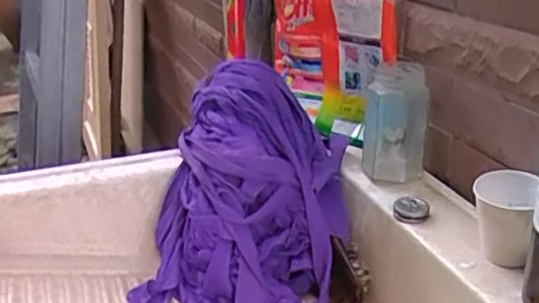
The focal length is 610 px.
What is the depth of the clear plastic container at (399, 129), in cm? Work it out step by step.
Opposite edges: (400, 60), (391, 182)
True span: about 12.7 cm
Apparent span = sqrt((400 - 391)^2 + (182 - 60)^2) = 122 px
Depth = focal length * true span / apparent span = 610 * 12.7 / 122 = 63.5 cm
